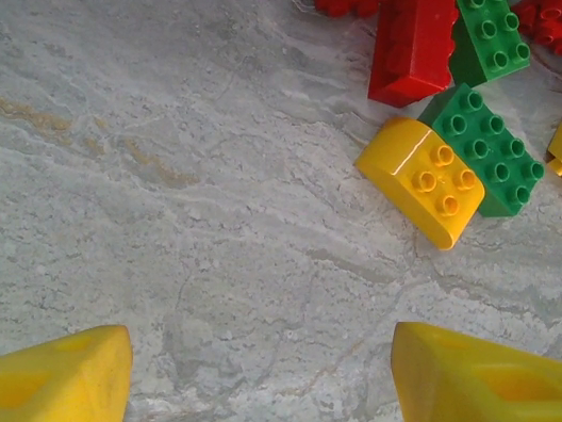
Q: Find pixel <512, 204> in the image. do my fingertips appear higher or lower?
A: In the image, the fingertips appear lower than pixel <512, 204>.
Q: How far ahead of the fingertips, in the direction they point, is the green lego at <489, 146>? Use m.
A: It's 0.121m.
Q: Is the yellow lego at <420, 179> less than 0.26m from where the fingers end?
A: Yes.
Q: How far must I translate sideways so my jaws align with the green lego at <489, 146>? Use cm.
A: About 11.0cm to the right.
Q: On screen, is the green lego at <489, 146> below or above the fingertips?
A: In the 2D image, the green lego at <489, 146> is above the fingertips.
